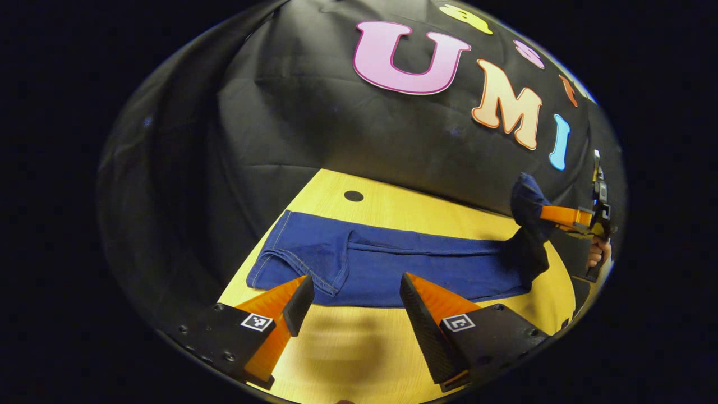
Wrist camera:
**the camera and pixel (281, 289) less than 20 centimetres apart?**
Yes

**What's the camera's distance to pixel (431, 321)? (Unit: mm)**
69

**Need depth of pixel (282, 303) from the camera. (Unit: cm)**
8.6

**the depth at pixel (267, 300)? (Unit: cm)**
8.6

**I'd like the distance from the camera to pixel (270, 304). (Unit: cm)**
8.2

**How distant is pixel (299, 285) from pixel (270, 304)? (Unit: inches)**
1.2

